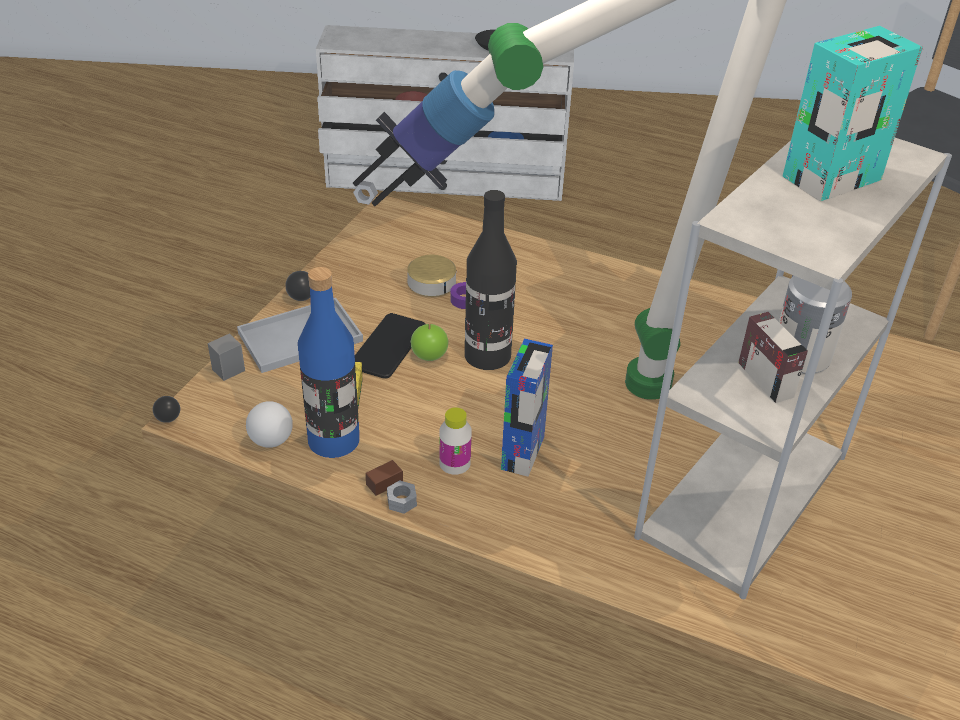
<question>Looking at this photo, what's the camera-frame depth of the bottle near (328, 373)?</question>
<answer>Approximately 1.45 meters.</answer>
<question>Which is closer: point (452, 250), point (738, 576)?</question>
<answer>Point (738, 576).</answer>
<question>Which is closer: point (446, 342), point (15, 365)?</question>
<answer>Point (446, 342).</answer>
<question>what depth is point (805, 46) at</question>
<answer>Approximately 3.81 meters.</answer>
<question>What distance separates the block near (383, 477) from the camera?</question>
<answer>Approximately 1.50 meters.</answer>
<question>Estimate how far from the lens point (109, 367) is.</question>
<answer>Approximately 2.71 meters.</answer>
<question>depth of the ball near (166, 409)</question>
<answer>Approximately 1.58 meters.</answer>
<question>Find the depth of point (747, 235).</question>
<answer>Approximately 1.12 meters.</answer>
